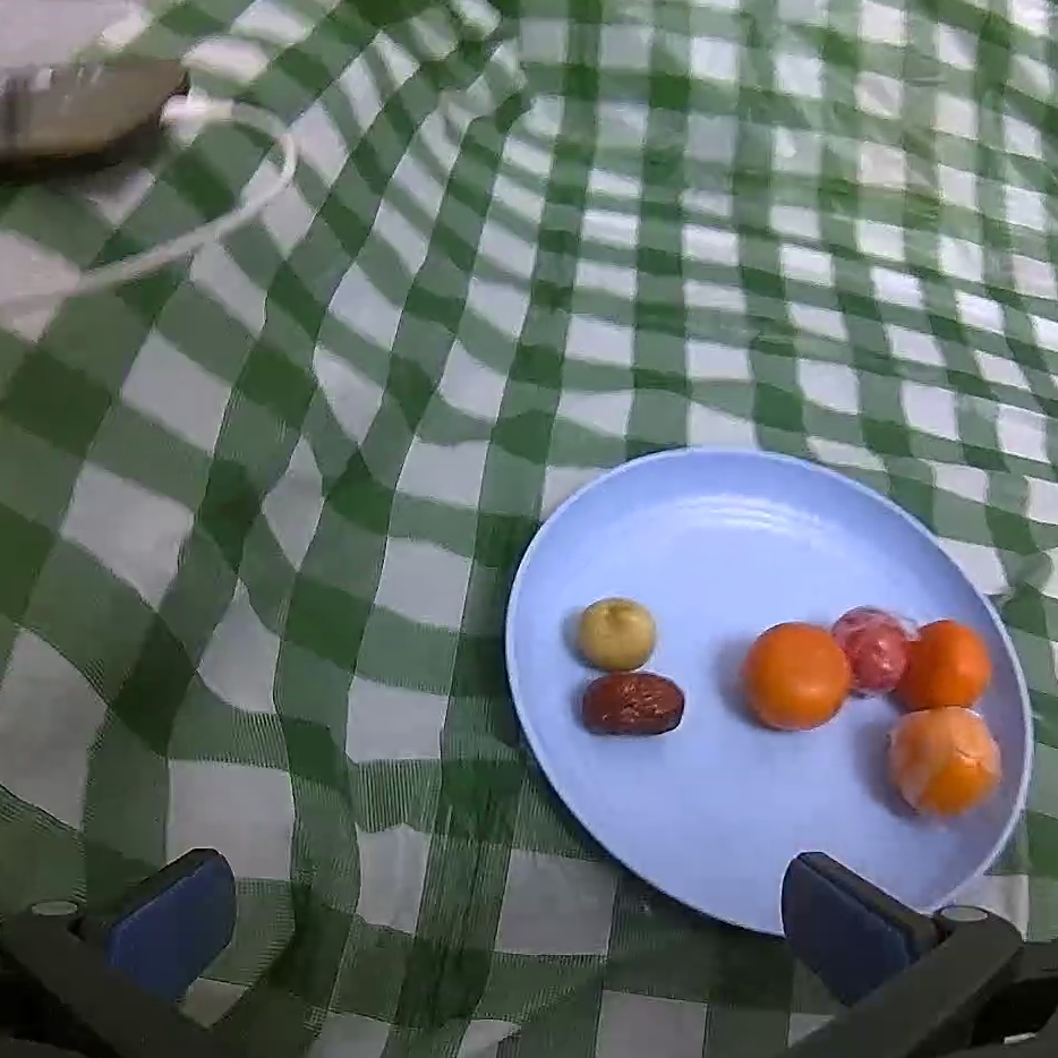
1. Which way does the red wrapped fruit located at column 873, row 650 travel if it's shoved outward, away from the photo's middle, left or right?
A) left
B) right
B)
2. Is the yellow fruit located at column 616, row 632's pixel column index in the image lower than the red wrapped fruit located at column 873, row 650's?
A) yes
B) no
A)
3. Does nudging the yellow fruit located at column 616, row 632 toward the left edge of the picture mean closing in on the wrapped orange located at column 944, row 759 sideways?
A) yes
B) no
B)
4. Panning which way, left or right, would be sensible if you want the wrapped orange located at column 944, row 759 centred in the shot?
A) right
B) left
A)
